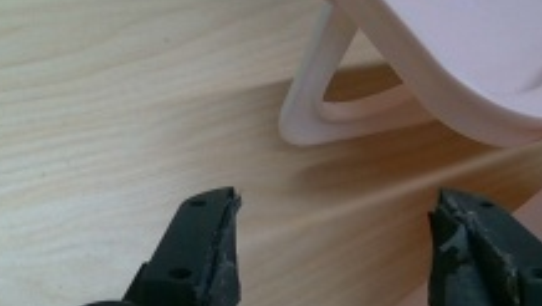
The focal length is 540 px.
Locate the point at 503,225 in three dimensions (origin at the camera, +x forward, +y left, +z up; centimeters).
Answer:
(8.8, -3.9, -1.2)

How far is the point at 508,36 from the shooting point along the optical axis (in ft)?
0.714

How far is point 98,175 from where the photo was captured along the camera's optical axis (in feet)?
0.750

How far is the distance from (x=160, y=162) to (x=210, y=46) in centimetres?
8.0

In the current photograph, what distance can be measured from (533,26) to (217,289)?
7.99 inches

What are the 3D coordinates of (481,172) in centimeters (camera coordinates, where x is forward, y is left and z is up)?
(29.3, -11.6, -1.1)

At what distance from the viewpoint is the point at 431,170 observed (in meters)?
0.284

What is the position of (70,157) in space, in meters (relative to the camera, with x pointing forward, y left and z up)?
(0.230, 0.084, -0.002)

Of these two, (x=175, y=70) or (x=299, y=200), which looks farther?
(x=175, y=70)

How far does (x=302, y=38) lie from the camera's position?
31.3 centimetres

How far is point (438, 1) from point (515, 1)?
0.039m

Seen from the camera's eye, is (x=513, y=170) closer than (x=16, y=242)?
No

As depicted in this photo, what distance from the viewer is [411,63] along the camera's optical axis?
0.147 meters

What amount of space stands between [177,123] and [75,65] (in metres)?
0.054

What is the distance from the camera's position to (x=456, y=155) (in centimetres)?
29.6

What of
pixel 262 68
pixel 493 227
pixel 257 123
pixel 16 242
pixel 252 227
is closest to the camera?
pixel 493 227

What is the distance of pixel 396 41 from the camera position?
0.496 feet

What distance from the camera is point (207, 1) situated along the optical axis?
30.9 cm

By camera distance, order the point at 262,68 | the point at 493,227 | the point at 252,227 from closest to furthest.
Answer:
the point at 493,227 < the point at 252,227 < the point at 262,68

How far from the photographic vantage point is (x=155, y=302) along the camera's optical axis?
72 millimetres

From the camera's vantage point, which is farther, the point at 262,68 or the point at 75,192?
the point at 262,68

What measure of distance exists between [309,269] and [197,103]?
97 mm

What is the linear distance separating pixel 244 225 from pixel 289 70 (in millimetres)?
100
